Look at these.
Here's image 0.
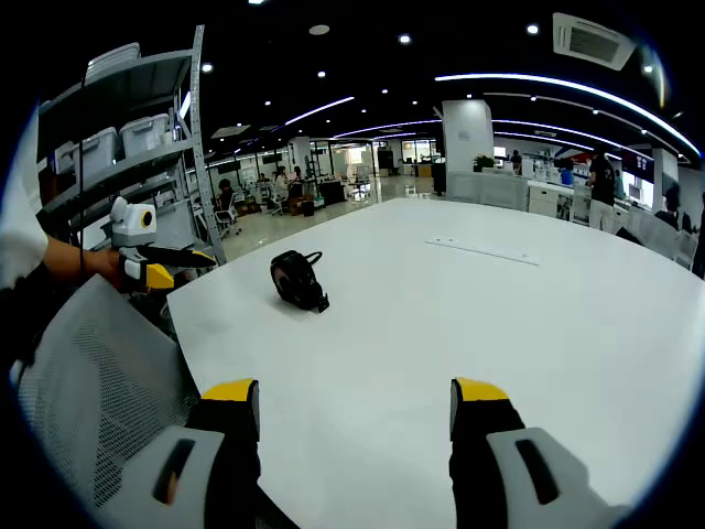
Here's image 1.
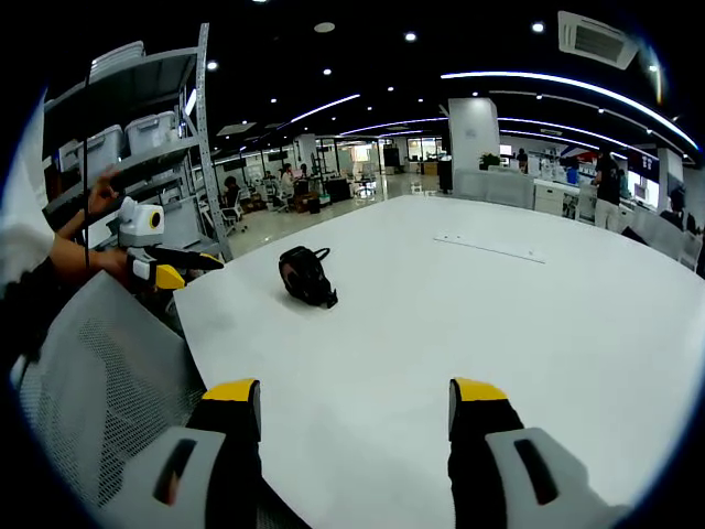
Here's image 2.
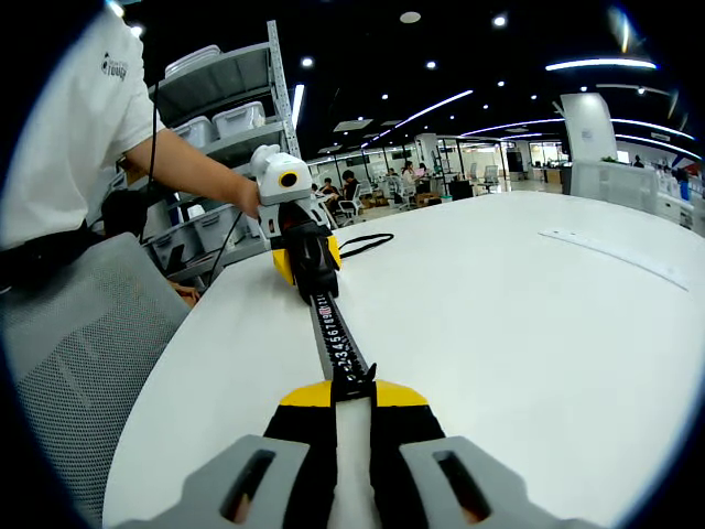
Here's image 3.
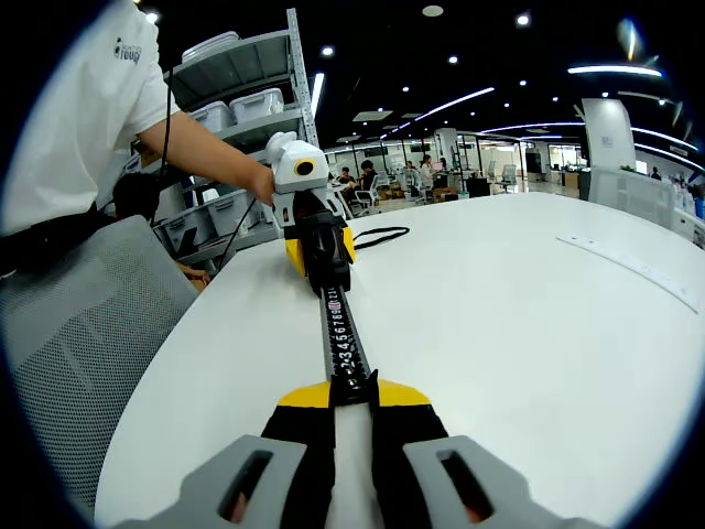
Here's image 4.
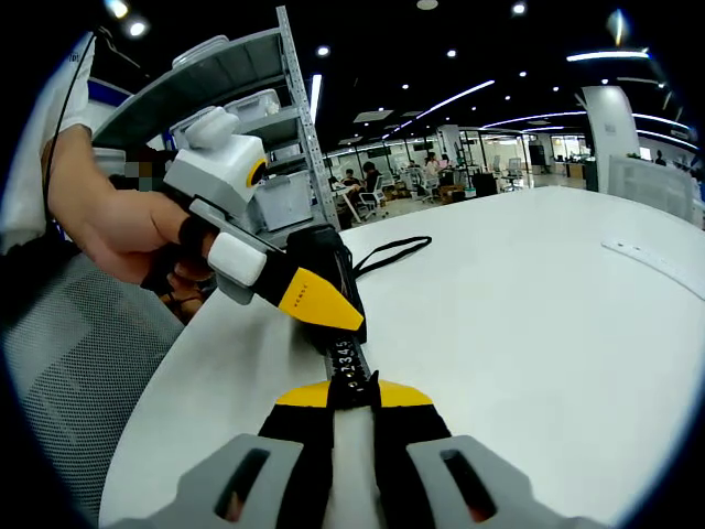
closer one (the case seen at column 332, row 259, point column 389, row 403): point column 389, row 403
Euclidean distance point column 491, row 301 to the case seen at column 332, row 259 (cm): 13.4
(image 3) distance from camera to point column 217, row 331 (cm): 21.1
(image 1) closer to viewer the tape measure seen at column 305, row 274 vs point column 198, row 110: tape measure seen at column 305, row 274
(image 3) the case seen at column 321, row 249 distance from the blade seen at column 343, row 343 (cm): 10.6
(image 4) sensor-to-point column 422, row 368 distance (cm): 13.0
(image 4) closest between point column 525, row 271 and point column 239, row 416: point column 239, row 416
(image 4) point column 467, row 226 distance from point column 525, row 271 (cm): 19.7
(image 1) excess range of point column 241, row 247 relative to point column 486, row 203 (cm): 215.9
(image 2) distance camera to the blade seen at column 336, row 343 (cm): 15.4
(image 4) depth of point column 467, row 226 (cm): 36.9
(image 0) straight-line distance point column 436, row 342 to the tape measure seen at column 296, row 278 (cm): 22.0
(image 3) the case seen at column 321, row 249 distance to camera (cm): 22.8
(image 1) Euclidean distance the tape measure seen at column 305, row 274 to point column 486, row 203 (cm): 95.6
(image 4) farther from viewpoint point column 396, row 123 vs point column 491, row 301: point column 396, row 123
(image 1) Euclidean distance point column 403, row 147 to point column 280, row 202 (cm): 348.9
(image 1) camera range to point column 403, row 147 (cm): 545.2
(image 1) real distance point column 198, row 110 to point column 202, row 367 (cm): 108.0
